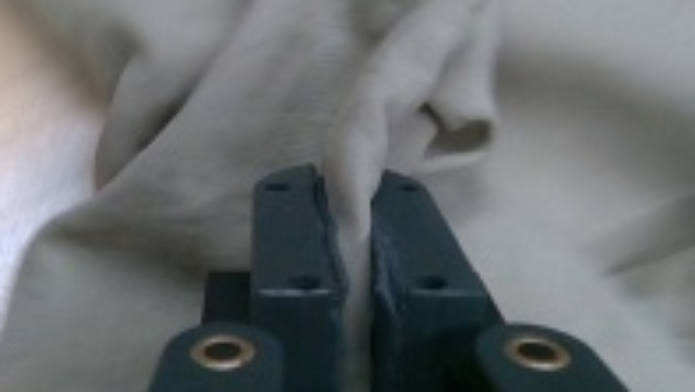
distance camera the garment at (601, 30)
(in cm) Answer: 18.3
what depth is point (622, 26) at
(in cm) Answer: 18.6
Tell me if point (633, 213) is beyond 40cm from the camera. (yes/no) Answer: no
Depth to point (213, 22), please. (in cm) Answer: 15.3
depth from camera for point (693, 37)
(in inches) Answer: 7.5
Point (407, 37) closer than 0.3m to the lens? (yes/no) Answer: yes
